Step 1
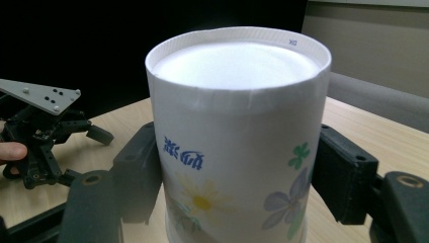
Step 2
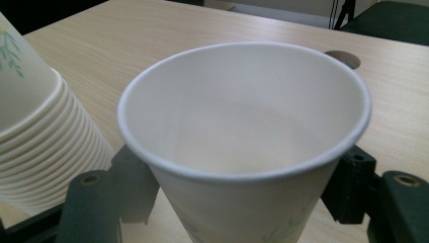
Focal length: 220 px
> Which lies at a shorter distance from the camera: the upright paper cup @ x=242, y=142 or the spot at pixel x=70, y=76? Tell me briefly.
The upright paper cup @ x=242, y=142 is closer.
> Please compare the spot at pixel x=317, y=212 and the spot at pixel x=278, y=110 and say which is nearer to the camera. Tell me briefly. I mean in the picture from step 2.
The spot at pixel x=278, y=110.
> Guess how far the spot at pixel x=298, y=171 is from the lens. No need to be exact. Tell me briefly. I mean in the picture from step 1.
Looks like 7cm.
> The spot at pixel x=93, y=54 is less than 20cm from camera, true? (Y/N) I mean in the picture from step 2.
N.
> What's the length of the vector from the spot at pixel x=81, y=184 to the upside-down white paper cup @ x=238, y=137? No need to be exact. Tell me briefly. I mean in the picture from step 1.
Estimated: 5cm.
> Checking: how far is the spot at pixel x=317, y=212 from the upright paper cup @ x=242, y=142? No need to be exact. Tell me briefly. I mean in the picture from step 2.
Around 10cm, point to point.
